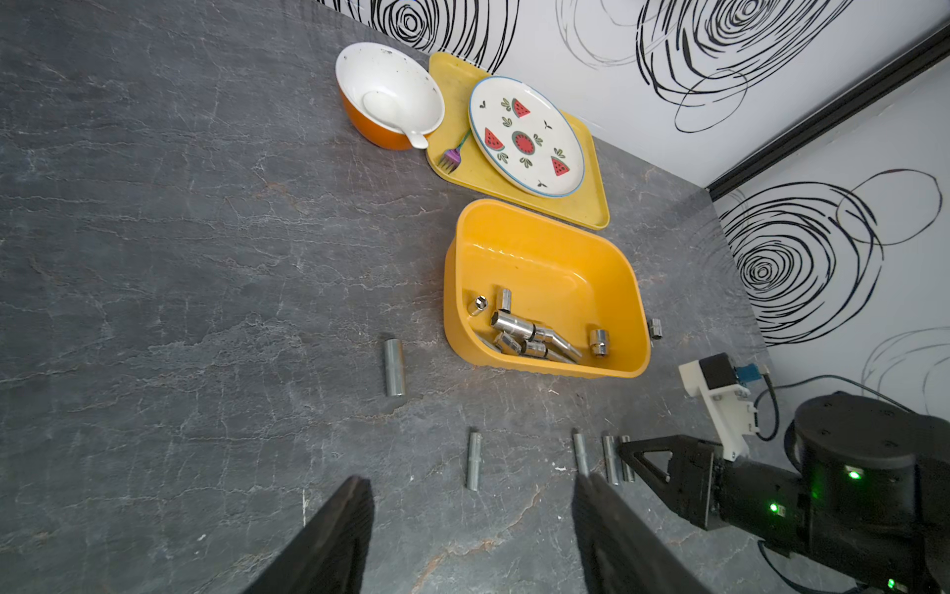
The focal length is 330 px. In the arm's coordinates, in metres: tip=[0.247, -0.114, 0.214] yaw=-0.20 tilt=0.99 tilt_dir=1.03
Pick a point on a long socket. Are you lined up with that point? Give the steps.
Long socket: at (608, 440)
Going straight down, the gripper lands at: (352, 476)
Offset right in the picture ≈ 0.277 m
Offset up in the picture ≈ 0.033 m
Picture right, in the arm's axes = (cos(yaw), sin(yaw)) = (cos(-0.20), sin(-0.20)) = (0.980, -0.199)
Picture up, in the arm's axes = (-sin(yaw), cos(yaw)) = (0.199, 0.980)
Move = offset right * picture right + offset up * picture up = 0.277 * (0.980, -0.199) + 0.033 * (0.199, 0.980) = (0.278, -0.023) m
New position = tip + move = (0.247, -0.114) + (0.278, -0.023) = (0.525, -0.137) m
Length of the move = sqrt(0.278^2 + (-0.023)^2) = 0.279 m
Lined up (within 0.02 m)? 0.279 >= 0.02, so no
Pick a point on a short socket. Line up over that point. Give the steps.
Short socket: at (506, 322)
Going straight down, the gripper lands at: (352, 476)
Offset right in the picture ≈ 0.135 m
Offset up in the picture ≈ 0.138 m
Picture right, in the arm's axes = (cos(yaw), sin(yaw)) = (cos(-0.20), sin(-0.20)) = (0.980, -0.199)
Picture up, in the arm's axes = (-sin(yaw), cos(yaw)) = (0.199, 0.980)
Move = offset right * picture right + offset up * picture up = 0.135 * (0.980, -0.199) + 0.138 * (0.199, 0.980) = (0.160, 0.108) m
New position = tip + move = (0.247, -0.114) + (0.160, 0.108) = (0.407, -0.006) m
Length of the move = sqrt(0.160^2 + 0.108^2) = 0.193 m
Lined up to begin with (within 0.02 m)? 0.193 >= 0.02, so no
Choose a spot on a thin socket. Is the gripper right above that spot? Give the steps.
Thin socket: at (394, 345)
Going straight down, the gripper lands at: (352, 476)
Offset right in the picture ≈ 0.020 m
Offset up in the picture ≈ 0.100 m
Picture right, in the arm's axes = (cos(yaw), sin(yaw)) = (cos(-0.20), sin(-0.20)) = (0.980, -0.199)
Picture up, in the arm's axes = (-sin(yaw), cos(yaw)) = (0.199, 0.980)
Move = offset right * picture right + offset up * picture up = 0.020 * (0.980, -0.199) + 0.100 * (0.199, 0.980) = (0.040, 0.094) m
New position = tip + move = (0.247, -0.114) + (0.040, 0.094) = (0.287, -0.020) m
Length of the move = sqrt(0.040^2 + 0.094^2) = 0.102 m
Lined up (within 0.02 m)? 0.102 >= 0.02, so no
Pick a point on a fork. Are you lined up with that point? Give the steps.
Fork: at (450, 162)
Going straight down, the gripper lands at: (352, 476)
Offset right in the picture ≈ 0.070 m
Offset up in the picture ≈ 0.339 m
Picture right, in the arm's axes = (cos(yaw), sin(yaw)) = (cos(-0.20), sin(-0.20)) = (0.980, -0.199)
Picture up, in the arm's axes = (-sin(yaw), cos(yaw)) = (0.199, 0.980)
Move = offset right * picture right + offset up * picture up = 0.070 * (0.980, -0.199) + 0.339 * (0.199, 0.980) = (0.136, 0.318) m
New position = tip + move = (0.247, -0.114) + (0.136, 0.318) = (0.383, 0.204) m
Length of the move = sqrt(0.136^2 + 0.318^2) = 0.346 m
Lined up (within 0.02 m)? 0.346 >= 0.02, so no
